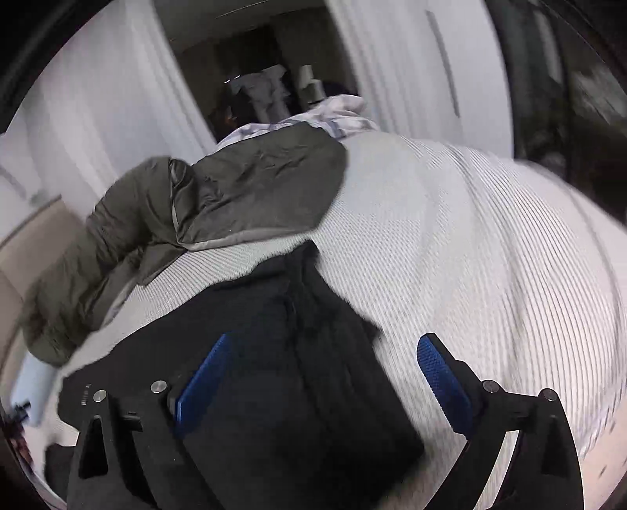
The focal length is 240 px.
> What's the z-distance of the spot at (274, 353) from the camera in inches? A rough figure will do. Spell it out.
Ten inches.
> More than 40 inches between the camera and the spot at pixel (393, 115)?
Yes.
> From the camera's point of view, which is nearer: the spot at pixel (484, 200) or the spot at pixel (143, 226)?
The spot at pixel (484, 200).
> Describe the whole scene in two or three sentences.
A bed with a pale, ribbed cover has a black piece of clothing or fabric spread on it near the camera, with a bunched-up grey-green cover or garment behind it. White curtain-like or panelled surfaces and a dark opening with clothes or fabric in it are in the background. Two black gripper fingers with blue pads reach in from the bottom of the view.
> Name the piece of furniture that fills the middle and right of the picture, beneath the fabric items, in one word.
Bed
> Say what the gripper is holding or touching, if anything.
Nothing clearly held; it's over black fabric
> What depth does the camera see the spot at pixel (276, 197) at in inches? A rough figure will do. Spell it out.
Twenty-one inches.
